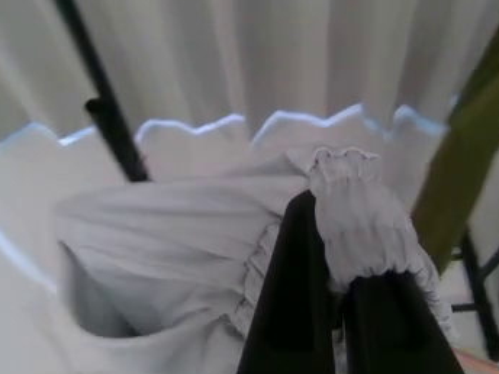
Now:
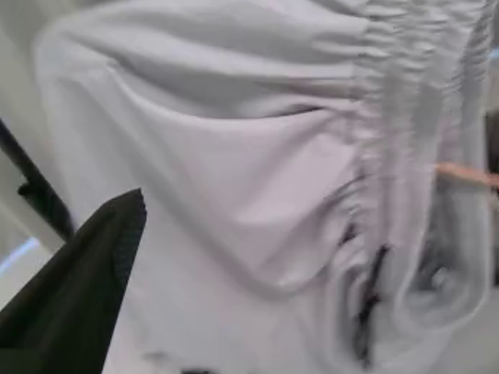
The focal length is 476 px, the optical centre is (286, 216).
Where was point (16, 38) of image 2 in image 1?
out of view
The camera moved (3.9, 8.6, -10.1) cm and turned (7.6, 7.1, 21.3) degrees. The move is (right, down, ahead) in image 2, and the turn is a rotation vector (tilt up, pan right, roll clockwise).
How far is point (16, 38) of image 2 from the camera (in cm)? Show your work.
Same point in image 1: out of view, so can't triangulate
Estimated depth ≈ 109.3 cm
